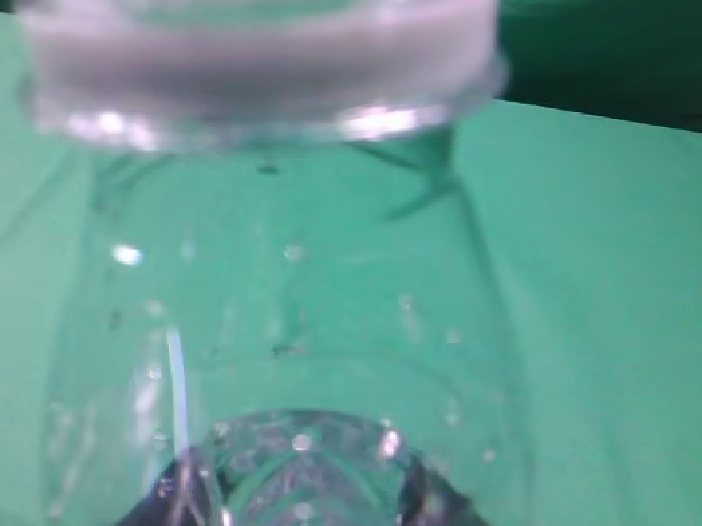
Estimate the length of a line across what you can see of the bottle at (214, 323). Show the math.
True size ≈ 21.1 cm
Edges: (59, 331), (503, 309)
Apparent size = √((503 − 59)² + (331 − 309)²) = 445 px
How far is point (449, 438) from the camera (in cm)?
27.2
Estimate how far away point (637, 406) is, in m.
0.282
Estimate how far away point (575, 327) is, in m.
0.311
